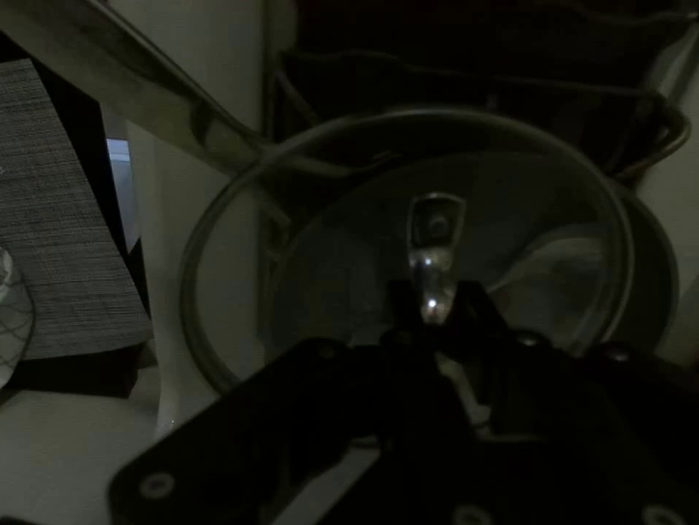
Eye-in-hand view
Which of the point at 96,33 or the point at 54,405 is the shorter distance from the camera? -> The closer one is the point at 96,33.
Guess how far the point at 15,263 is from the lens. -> Estimated at 55.1cm.
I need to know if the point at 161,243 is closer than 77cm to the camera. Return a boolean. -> true
